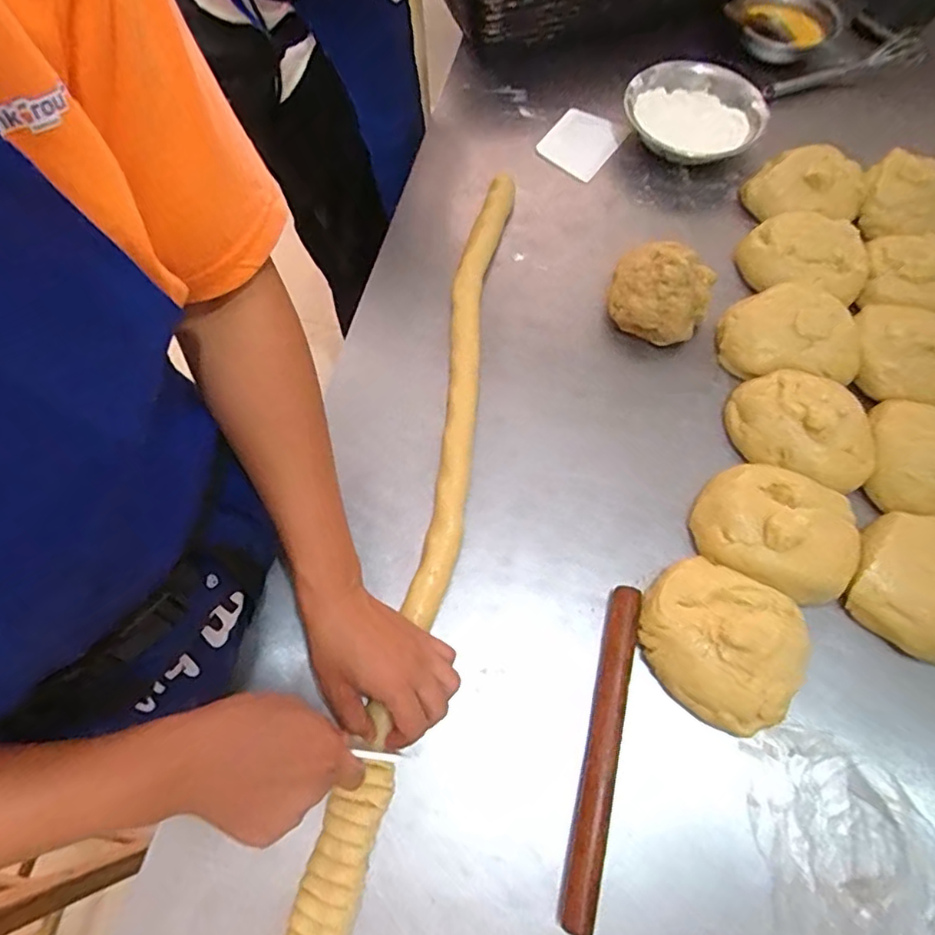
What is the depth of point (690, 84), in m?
0.778
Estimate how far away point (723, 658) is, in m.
0.506
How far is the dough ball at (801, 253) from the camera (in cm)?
71.9
